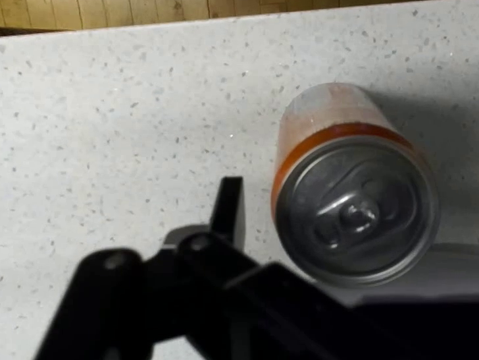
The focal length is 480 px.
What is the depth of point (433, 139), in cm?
25.9
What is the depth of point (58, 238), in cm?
27.2
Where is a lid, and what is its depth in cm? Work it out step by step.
Pixel: (356, 201)
Edges: (275, 210), (437, 210)
Apparent span = 437 - 275 = 162 px
Physical span ≈ 5.6 cm
Distance from the camera = focal length · physical span / apparent span = 480 · 5.6 / 162 = 16.6 cm
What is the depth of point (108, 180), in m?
0.26
